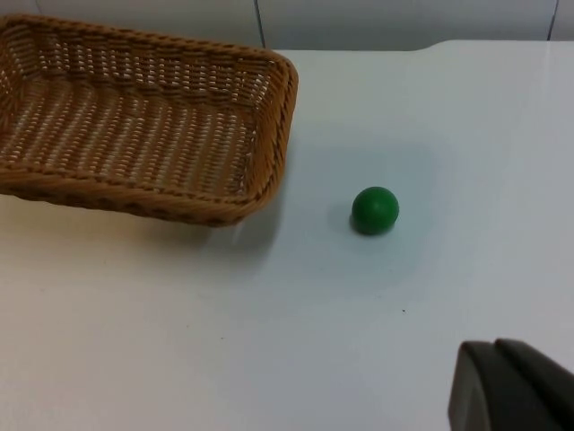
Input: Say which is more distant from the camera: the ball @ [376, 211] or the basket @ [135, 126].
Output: The basket.
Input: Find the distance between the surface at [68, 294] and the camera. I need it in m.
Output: About 0.518 m.
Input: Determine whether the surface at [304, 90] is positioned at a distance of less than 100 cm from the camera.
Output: Yep.
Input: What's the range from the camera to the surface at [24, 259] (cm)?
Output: About 55.5 cm.
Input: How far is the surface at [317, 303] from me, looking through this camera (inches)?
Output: About 18.8 in.
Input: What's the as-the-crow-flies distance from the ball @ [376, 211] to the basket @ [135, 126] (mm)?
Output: About 284 mm.
